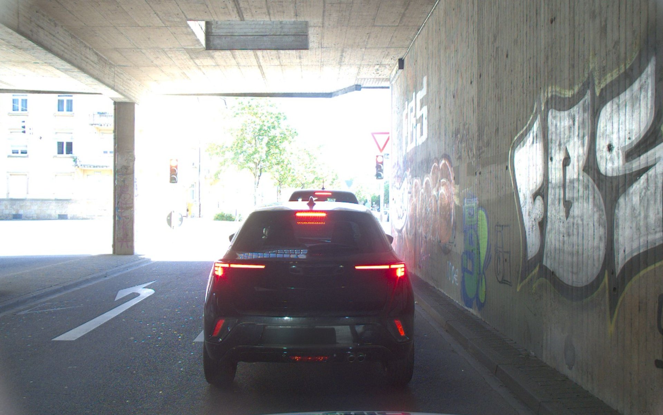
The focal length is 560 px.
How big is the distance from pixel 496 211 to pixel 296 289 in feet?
11.5

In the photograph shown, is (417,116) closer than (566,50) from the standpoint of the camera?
No

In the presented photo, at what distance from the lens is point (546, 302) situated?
533 centimetres

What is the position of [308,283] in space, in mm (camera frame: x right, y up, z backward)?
(-219, -588, -4344)

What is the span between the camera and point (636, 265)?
3855 millimetres

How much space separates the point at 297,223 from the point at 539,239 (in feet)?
7.94

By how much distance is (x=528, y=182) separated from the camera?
592 cm

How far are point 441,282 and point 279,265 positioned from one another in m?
5.99

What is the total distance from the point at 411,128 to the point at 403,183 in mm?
1586

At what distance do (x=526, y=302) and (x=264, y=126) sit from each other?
50986 mm

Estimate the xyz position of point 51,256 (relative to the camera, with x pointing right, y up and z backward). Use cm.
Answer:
(-823, -144, -1611)

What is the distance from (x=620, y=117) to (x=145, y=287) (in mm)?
8443

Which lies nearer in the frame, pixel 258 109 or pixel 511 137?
pixel 511 137

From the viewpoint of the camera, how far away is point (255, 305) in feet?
14.4

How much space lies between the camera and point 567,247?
4.91 m

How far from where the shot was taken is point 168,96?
17433mm

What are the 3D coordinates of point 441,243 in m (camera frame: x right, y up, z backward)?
(1.83, -0.66, -9.77)

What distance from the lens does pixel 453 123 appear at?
8858 mm

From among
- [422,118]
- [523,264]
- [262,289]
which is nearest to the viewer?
[262,289]

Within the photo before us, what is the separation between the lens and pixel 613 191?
4.13 m

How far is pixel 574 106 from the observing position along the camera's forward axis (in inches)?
188

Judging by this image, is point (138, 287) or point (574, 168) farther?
point (138, 287)

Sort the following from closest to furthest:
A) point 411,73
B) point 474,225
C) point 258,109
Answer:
point 474,225
point 411,73
point 258,109
